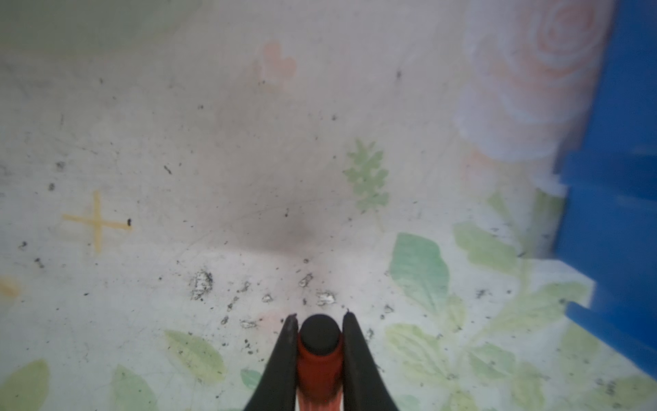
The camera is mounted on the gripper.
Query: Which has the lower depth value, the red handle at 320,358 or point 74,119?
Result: the red handle at 320,358
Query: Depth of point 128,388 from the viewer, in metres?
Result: approx. 0.140 metres
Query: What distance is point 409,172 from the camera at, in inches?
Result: approx. 4.7 inches
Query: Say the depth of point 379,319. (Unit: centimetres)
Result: approx. 13.7 centimetres
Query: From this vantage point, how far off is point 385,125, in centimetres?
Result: approx. 11.3 centimetres
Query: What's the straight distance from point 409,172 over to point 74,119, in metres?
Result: approx. 0.162 metres
